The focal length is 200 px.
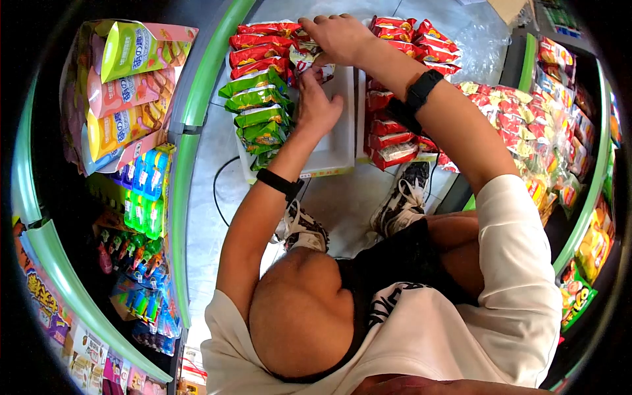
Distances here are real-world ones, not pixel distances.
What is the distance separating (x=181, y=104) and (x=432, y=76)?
379mm

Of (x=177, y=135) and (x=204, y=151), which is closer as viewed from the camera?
(x=177, y=135)

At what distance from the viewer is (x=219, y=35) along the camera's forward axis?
218 millimetres

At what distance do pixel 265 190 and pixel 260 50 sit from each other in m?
0.236

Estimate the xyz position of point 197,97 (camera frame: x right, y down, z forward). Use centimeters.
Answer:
(-20.5, -16.2, 26.4)

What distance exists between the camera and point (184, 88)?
24.4cm

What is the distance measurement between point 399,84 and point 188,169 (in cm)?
40.0

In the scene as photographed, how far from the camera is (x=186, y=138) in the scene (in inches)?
11.67

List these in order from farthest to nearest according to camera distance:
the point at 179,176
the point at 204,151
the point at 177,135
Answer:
the point at 204,151
the point at 179,176
the point at 177,135

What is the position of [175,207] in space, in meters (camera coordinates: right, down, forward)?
(-0.313, 0.027, 0.359)

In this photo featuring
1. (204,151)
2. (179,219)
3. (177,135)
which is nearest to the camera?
(177,135)

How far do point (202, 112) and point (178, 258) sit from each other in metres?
0.387

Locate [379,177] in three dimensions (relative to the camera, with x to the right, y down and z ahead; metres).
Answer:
(0.178, -0.051, 0.591)

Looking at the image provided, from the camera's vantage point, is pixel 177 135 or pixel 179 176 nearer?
pixel 177 135

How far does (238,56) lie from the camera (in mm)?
255

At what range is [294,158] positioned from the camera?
1.095 ft

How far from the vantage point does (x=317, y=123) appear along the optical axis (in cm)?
33.6

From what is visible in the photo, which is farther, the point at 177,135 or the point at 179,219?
the point at 179,219

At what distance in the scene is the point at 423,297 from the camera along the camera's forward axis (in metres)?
0.196

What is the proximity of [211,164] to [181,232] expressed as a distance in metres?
0.201

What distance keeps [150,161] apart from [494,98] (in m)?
0.802

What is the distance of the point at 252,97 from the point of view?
0.299 meters

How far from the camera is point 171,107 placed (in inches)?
9.91
